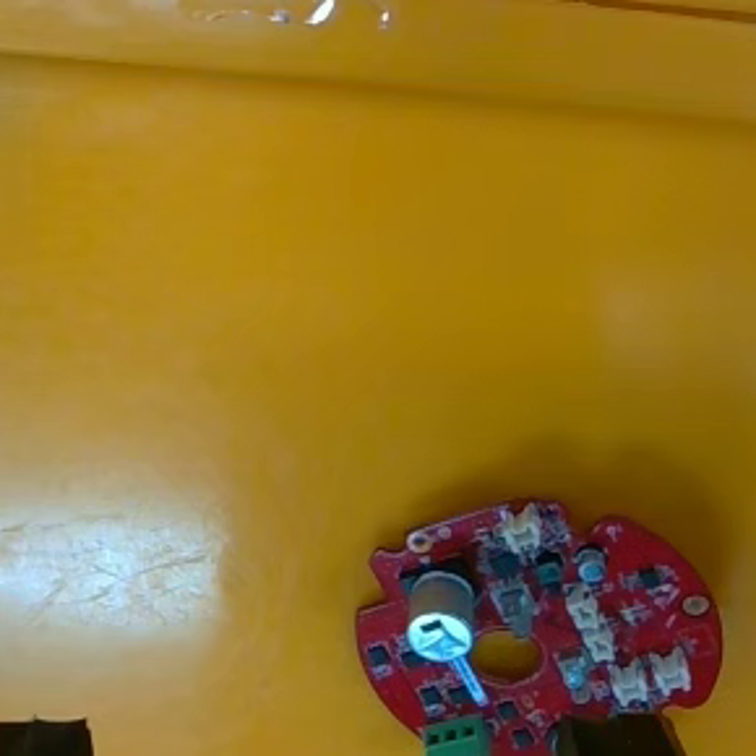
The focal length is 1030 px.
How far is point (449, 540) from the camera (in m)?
0.25
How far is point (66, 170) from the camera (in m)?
0.22
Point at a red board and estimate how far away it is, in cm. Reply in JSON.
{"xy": [642, 624], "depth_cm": 25.3}
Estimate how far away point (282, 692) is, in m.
0.28
